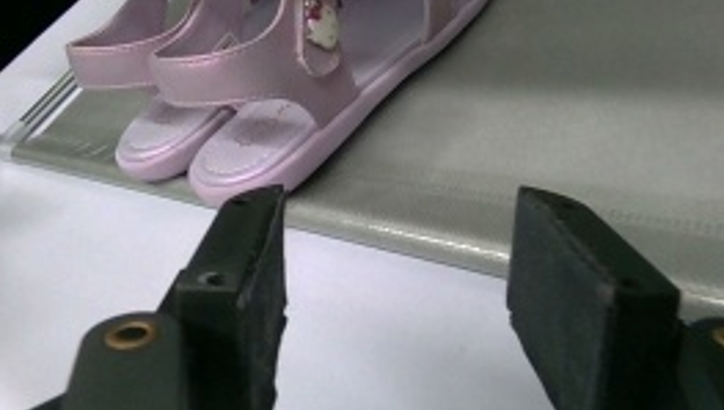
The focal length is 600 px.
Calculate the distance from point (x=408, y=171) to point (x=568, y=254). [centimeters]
12.3
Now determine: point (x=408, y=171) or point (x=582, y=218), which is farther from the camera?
point (x=408, y=171)
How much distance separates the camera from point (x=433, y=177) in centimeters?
19.5
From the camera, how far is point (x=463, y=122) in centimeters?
20.6
